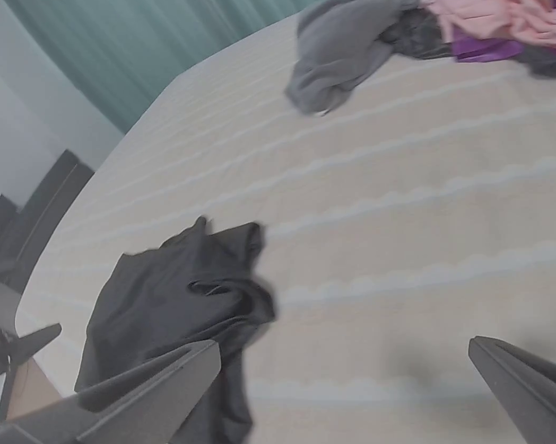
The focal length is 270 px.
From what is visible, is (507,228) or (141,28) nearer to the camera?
(507,228)

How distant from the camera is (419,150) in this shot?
23.9 cm

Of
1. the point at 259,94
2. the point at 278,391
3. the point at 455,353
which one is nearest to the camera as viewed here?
the point at 455,353

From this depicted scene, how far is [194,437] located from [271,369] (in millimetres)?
86

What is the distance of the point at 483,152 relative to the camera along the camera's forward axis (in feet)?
0.644

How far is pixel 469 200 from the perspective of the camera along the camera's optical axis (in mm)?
183

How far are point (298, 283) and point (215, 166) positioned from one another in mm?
287

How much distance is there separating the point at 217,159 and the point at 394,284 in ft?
1.192

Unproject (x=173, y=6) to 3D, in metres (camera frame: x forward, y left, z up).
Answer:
(1.426, 0.720, 1.315)

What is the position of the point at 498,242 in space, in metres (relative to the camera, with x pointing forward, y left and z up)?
(0.153, -0.152, -0.016)

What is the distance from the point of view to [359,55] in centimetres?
36.3

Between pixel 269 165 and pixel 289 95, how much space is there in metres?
0.135

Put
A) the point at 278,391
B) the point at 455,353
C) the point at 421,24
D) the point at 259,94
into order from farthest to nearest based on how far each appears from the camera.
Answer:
the point at 259,94, the point at 421,24, the point at 278,391, the point at 455,353

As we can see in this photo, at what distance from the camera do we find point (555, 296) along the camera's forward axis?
11.3 centimetres

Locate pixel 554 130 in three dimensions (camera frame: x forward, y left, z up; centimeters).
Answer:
(16.1, -24.4, 8.2)

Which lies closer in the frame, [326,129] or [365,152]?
[365,152]

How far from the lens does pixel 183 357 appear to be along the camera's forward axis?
8.1cm

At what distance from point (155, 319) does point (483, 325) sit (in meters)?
0.308

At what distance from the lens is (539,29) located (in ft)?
0.622

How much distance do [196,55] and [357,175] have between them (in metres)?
1.917

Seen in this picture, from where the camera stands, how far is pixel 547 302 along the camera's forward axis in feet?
0.377

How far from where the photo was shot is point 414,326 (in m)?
0.161
